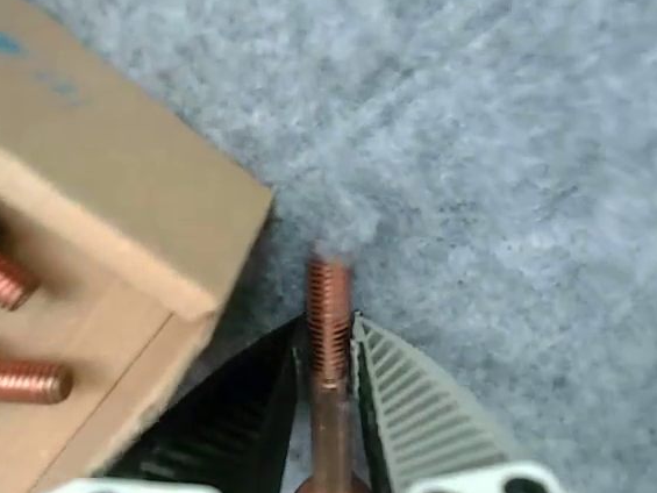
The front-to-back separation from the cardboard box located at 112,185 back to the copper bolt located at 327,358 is 2 inches.
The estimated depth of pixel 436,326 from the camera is 5 inches.
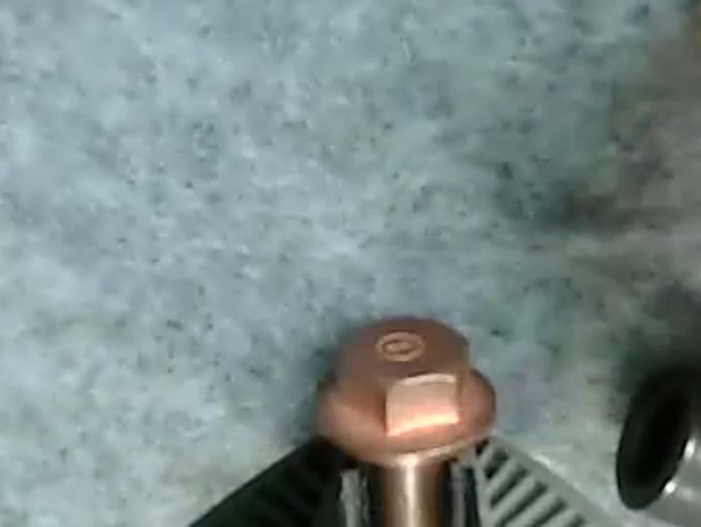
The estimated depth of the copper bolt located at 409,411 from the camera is 4 inches.
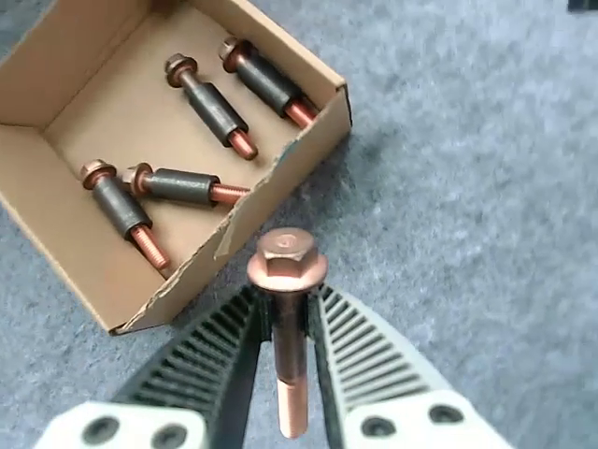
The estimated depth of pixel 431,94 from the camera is 9 inches.
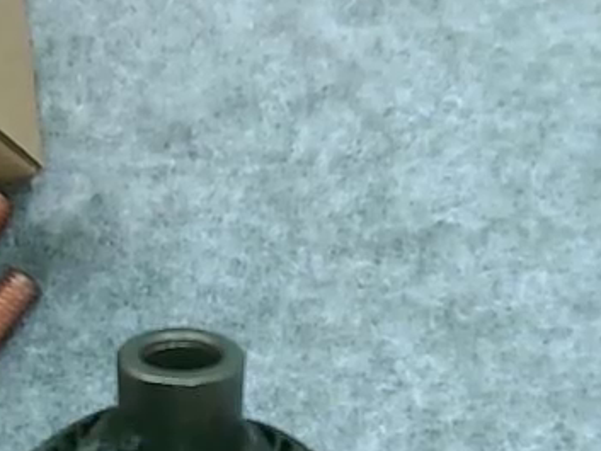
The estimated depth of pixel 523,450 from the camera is 6 inches.
